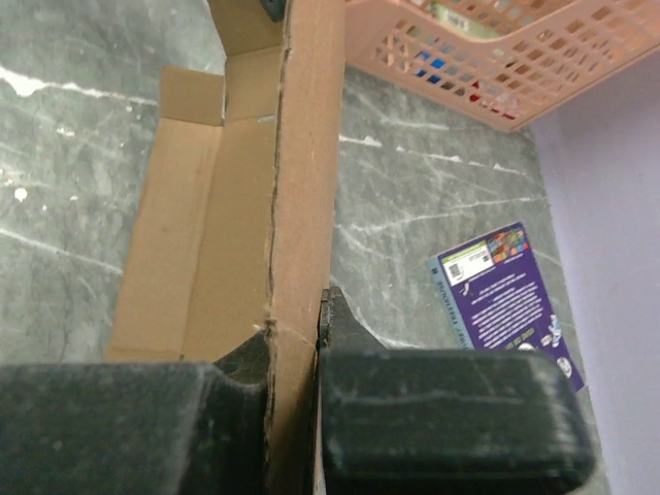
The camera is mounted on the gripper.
Question: What's the range from the camera to pixel (110,235)?
Answer: It's 27.8cm away.

Question: Distance from pixel (88,71) to pixel (608,173)?
Answer: Straight line: 56.3cm.

Question: Looking at this photo, is pixel (88,71) or pixel (440,70) farther from where the picture was taken?
Answer: Farther: pixel (440,70)

Question: Pixel (574,23) and pixel (182,62): distance?
Answer: It comes to 36.0cm.

Question: Tell me how far into the scene pixel (608,173) sits, measured from the camera.
Answer: 50.1cm or so.

Question: What distance is pixel (182,62) from the camera at?
Answer: The depth is 33.7cm.

